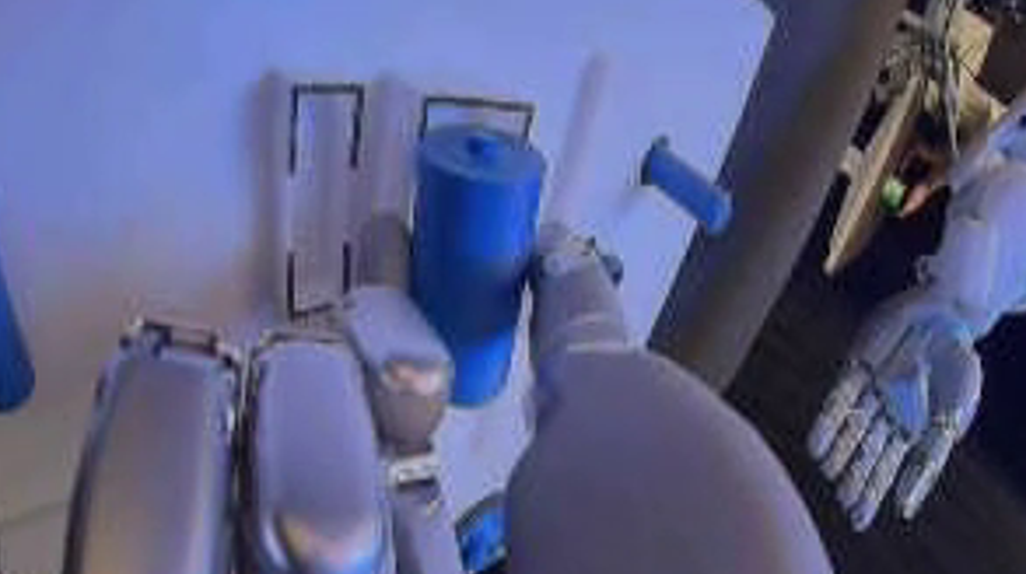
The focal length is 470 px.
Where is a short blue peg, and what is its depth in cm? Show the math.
Position in the image: (684, 183)
Edges: (646, 155), (728, 226)
Span in pixels = √((728 − 646)² + (226 − 155)²) = 108 px
Actual span ≈ 4.2 cm
Distance from the camera = focal length × actual span / span in pixels = 470 × 4.2 / 108 = 18.3 cm
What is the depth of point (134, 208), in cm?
8.9
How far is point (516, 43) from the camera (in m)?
0.12
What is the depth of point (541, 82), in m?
0.14
